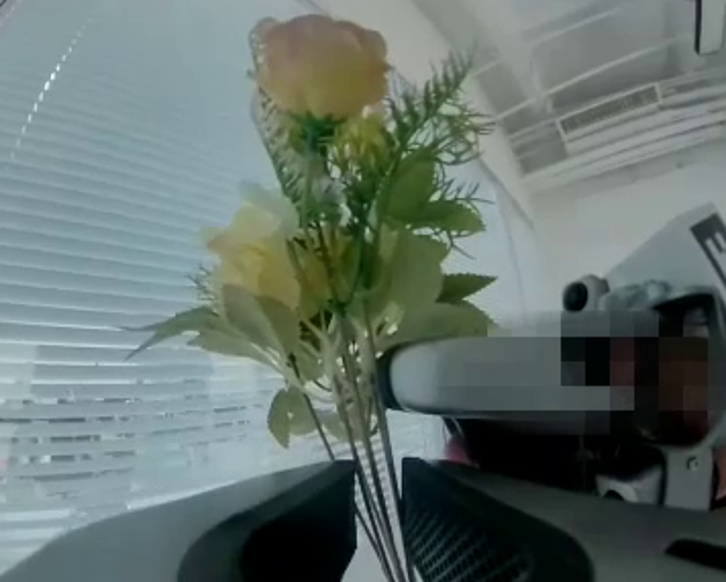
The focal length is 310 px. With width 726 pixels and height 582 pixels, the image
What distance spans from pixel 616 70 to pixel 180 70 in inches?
135.42

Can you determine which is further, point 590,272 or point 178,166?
point 590,272

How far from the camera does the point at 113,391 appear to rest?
0.326 m

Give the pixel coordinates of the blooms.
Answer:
[319,70]

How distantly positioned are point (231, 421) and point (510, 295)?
157.6 cm

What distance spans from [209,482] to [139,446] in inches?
4.46

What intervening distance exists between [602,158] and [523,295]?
186.5 cm

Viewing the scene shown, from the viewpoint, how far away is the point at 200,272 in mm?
457

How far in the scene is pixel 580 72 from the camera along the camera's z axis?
7.031 ft

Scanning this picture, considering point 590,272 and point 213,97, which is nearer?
point 213,97

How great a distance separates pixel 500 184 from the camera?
2096 mm

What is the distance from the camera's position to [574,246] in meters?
2.772

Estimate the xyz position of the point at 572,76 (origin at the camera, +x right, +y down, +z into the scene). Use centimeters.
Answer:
(188.6, -204.1, 220.2)

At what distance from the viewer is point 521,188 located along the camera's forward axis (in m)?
2.713

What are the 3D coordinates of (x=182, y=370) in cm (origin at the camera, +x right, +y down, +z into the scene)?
(-26.0, 11.0, 39.9)

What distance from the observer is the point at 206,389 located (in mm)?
417

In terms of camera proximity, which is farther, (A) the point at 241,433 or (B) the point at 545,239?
(B) the point at 545,239

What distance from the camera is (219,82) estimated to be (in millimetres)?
556
